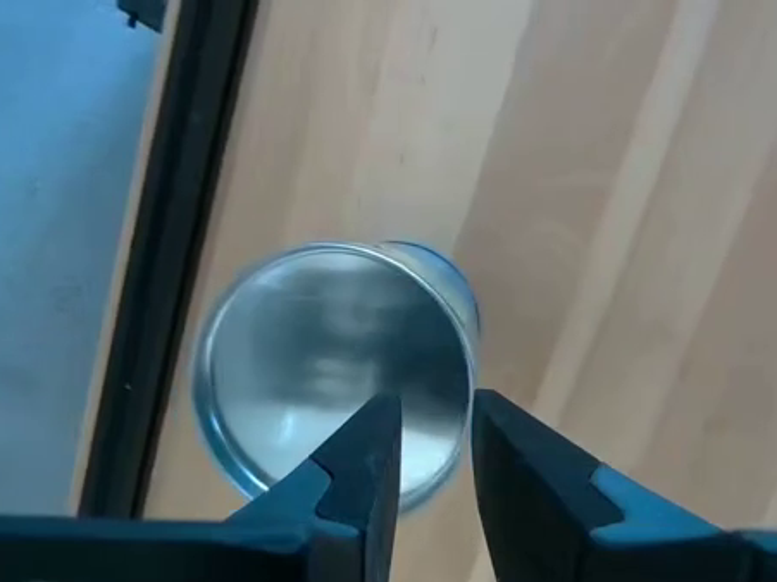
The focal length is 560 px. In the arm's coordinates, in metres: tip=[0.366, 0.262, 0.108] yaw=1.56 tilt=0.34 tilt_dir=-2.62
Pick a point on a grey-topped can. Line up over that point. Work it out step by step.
Grey-topped can: pixel (336, 400)
Spot straight below the gripper: (441, 394)
Gap right in the image ≈ -0.025 m
Gap up in the image ≈ -0.003 m
Image right, in the arm's axes = (cos(yaw), sin(yaw)) = (cos(1.56), sin(1.56)) = (0.011, 1.000)
Image up, in the arm's axes = (-sin(yaw), cos(yaw)) = (-1.000, 0.011)
Move = gap right × image right + gap up × image up = -0.025 × (0.011, 1.000) + (-0.003) × (-1.000, 0.011) = (0.003, -0.025) m
Goal = tip + move = (0.366, 0.262) + (0.003, -0.025) = (0.369, 0.237) m
Distance to move = √(0.003² + (-0.025)²) = 0.025 m
Lined up before moving (within 0.02 m)? 0.025 ≥ 0.02, so no
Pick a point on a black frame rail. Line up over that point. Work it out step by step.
Black frame rail: pixel (180, 259)
Spot straight below the gripper: (441, 394)
Gap right in the image ≈ -0.109 m
Gap up in the image ≈ 0.036 m
Image right, in the arm's axes = (cos(yaw), sin(yaw)) = (cos(1.56), sin(1.56)) = (0.011, 1.000)
Image up, in the arm's axes = (-sin(yaw), cos(yaw)) = (-1.000, 0.011)
Move = gap right × image right + gap up × image up = -0.109 × (0.011, 1.000) + 0.036 × (-1.000, 0.011) = (-0.037, -0.109) m
Goal = tip + move = (0.366, 0.262) + (-0.037, -0.109) = (0.329, 0.153) m
Distance to move = √((-0.037)² + (-0.109)²) = 0.115 m
Lined up before moving (within 0.02 m)? 0.115 ≥ 0.02, so no
